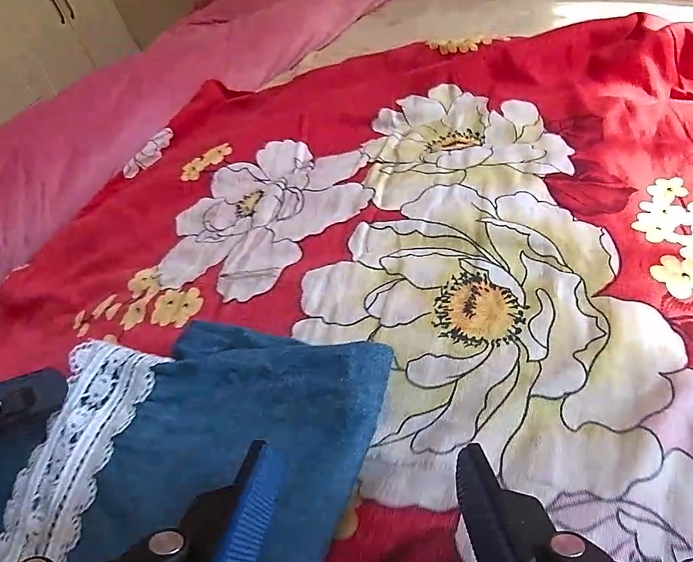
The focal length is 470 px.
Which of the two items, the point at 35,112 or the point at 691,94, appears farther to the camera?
the point at 35,112

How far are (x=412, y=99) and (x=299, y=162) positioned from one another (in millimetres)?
104

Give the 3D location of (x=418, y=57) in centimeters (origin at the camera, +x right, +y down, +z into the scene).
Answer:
(6.9, -22.6, 42.4)

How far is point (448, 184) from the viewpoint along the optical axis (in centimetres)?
26.7

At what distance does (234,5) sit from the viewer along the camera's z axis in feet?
3.431

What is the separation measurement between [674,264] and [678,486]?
0.112 metres

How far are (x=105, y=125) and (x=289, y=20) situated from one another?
40.7cm

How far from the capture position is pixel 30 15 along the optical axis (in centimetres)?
178.9

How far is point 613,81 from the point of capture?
0.304 meters

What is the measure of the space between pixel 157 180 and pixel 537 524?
408 millimetres

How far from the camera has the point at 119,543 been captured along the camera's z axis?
146mm

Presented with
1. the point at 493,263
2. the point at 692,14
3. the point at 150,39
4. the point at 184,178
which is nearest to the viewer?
the point at 493,263

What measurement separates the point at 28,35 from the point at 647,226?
2814mm

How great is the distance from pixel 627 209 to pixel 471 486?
0.190 metres

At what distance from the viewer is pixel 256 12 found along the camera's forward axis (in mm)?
793

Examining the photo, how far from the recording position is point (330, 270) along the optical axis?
242mm

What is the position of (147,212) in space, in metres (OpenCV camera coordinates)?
(-0.174, -0.064, 0.379)

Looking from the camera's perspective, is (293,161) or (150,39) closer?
(293,161)

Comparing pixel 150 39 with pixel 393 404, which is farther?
pixel 150 39

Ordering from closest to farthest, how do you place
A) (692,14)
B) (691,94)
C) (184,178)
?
(691,94)
(184,178)
(692,14)

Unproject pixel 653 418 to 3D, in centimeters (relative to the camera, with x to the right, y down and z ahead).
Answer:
(10.3, 4.3, 12.6)

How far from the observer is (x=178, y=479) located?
0.517 feet

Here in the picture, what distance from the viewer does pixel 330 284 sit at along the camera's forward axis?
9.24 inches
